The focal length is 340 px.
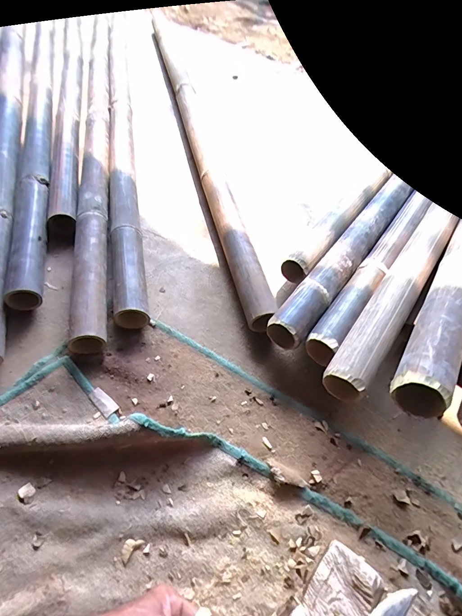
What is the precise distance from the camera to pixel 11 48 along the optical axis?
111.7 cm

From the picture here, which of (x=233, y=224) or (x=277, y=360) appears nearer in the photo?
(x=277, y=360)

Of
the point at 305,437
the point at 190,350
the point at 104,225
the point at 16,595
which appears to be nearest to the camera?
the point at 16,595

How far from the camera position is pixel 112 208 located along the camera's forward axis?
0.746 meters

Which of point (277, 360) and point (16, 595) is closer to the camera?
point (16, 595)

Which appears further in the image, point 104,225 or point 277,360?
point 104,225

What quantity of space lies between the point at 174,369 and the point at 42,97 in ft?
3.005

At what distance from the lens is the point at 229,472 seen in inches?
19.83

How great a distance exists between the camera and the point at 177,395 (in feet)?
1.866

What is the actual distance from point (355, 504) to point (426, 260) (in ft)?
1.386

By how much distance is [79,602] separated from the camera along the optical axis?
0.411 m

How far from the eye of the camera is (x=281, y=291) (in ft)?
2.375

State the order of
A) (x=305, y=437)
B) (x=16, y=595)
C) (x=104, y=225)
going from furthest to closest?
(x=104, y=225) > (x=305, y=437) > (x=16, y=595)

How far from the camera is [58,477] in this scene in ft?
1.573

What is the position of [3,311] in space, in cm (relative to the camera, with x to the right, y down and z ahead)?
(-39.6, 0.6, 60.0)

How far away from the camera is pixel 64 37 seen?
1241mm

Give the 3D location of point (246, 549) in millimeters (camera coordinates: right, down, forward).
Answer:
(21, 318, 453)

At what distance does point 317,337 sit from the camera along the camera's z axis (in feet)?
1.821

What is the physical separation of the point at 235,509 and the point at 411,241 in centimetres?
57.0

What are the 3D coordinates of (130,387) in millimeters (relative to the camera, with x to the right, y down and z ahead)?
(-166, 131, 569)

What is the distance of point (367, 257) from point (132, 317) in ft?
1.565

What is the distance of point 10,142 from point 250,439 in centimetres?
89.6

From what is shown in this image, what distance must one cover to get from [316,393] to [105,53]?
1.310 m
